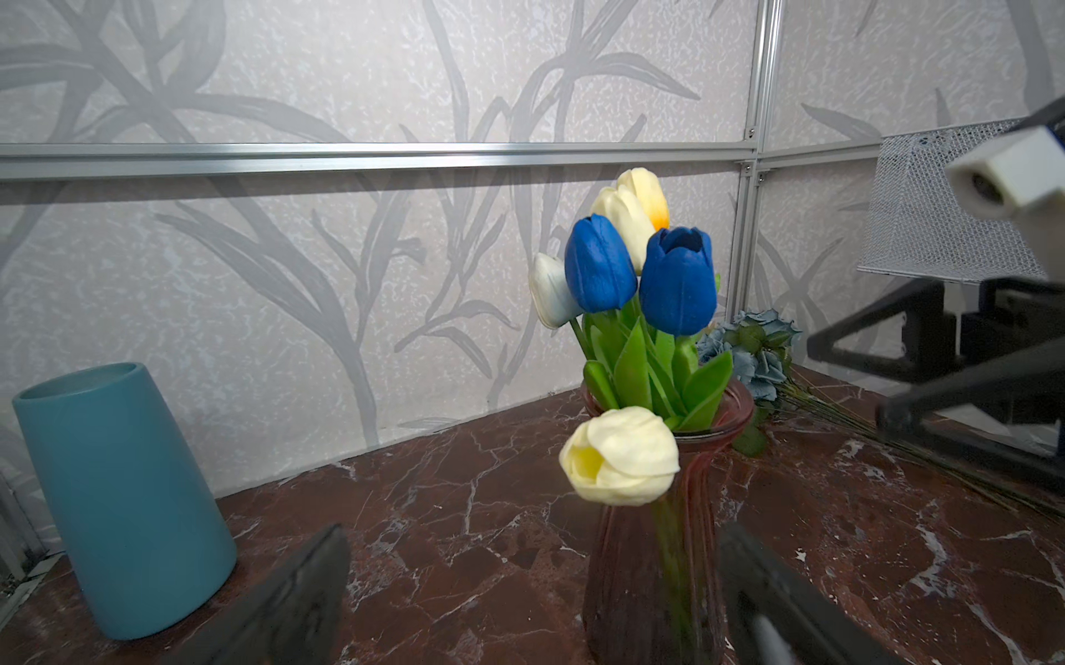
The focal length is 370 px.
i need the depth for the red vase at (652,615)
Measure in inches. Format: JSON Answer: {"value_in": 9.5}
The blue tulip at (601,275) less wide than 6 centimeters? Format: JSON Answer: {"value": true}
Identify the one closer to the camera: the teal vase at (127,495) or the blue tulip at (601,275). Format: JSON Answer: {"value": "blue tulip"}
